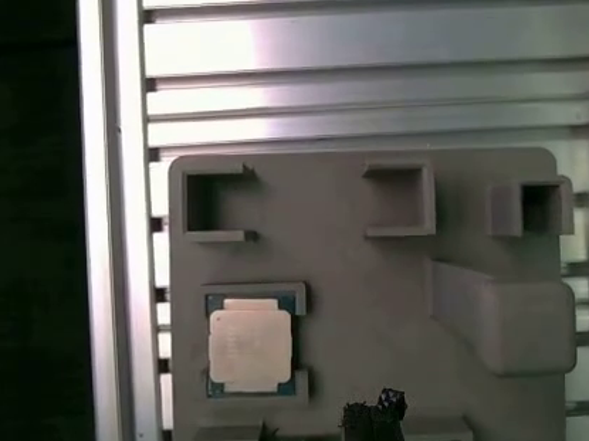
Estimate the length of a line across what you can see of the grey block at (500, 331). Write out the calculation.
Real span: about 2.9 cm
Opposite edges: (494, 373), (508, 282)
Apparent span = sqrt((508 - 494)^2 + (373 - 282)^2) = 92 px
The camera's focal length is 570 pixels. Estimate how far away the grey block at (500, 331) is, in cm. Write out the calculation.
Depth = focal length * real span / apparent span = 570 * 2.9 / 92 = 18.0 cm
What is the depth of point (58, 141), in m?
1.153
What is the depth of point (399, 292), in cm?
31.3
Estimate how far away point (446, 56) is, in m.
0.324
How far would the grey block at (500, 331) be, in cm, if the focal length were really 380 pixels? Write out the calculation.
Depth = focal length * real span / apparent span = 380 * 2.9 / 92 = 12.0 cm
